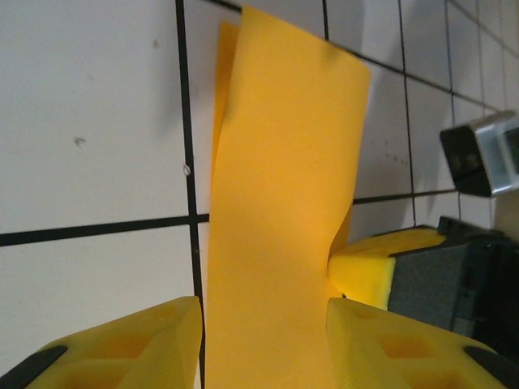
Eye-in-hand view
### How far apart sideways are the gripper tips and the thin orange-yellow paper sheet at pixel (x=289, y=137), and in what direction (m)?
right 0.014 metres

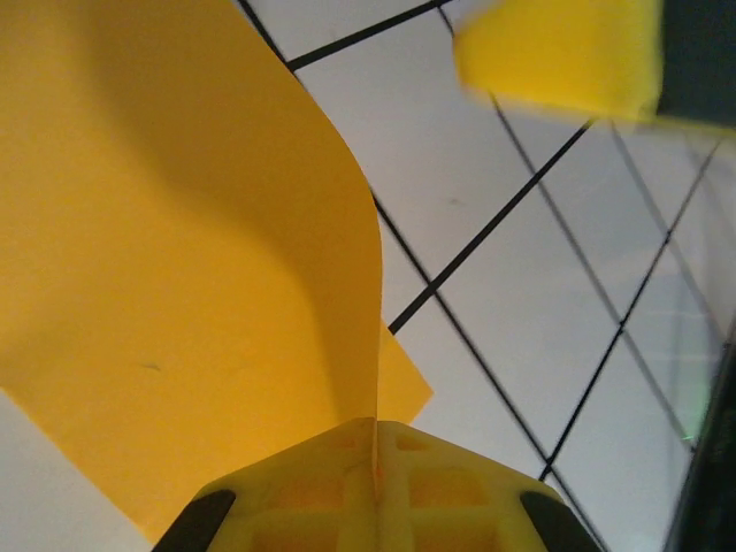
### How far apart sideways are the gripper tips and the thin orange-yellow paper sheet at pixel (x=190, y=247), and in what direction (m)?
left 0.055 metres

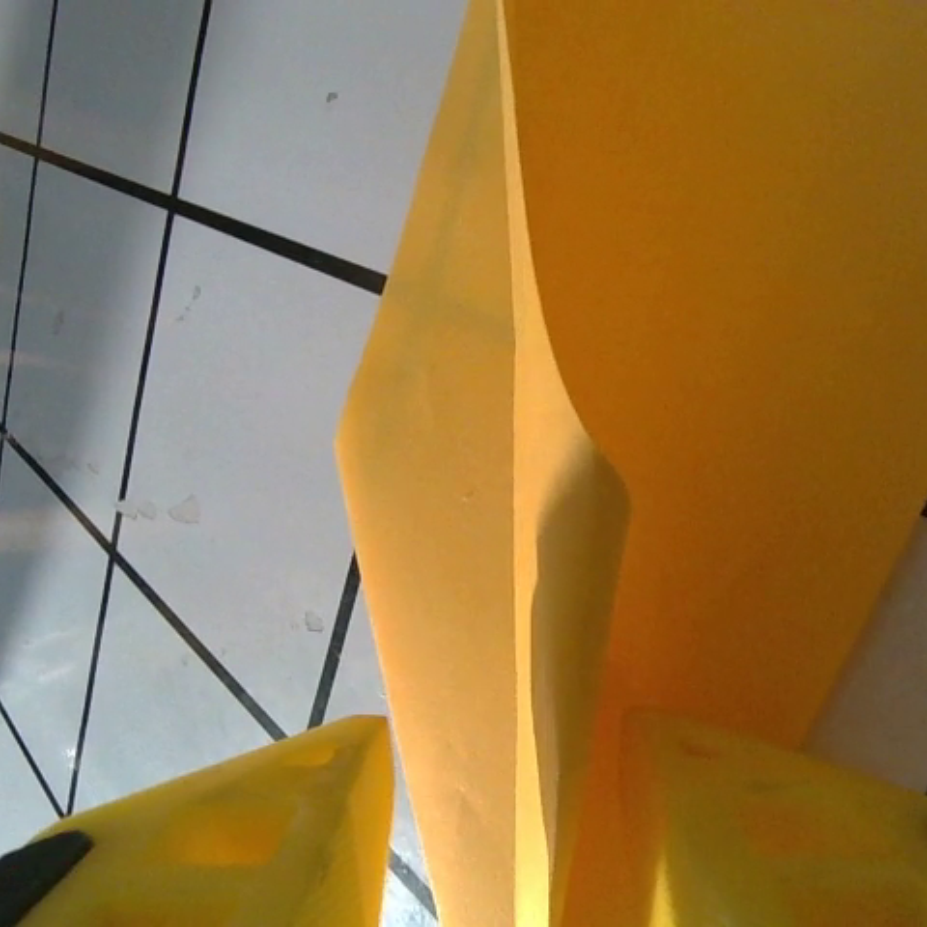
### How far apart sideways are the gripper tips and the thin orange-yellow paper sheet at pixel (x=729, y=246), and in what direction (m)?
right 0.029 metres

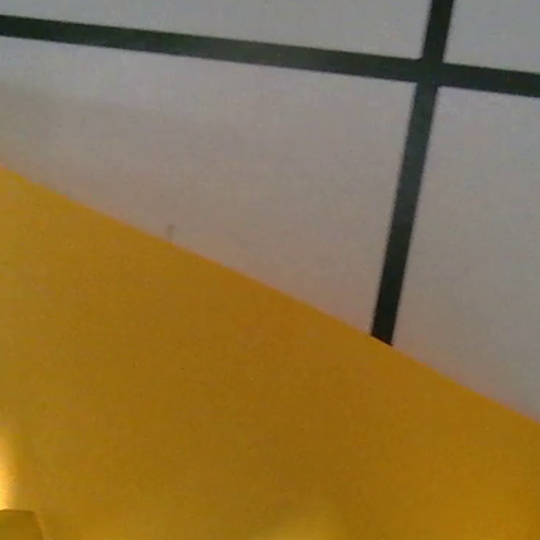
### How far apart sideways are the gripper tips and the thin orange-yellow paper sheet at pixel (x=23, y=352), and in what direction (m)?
left 0.052 metres

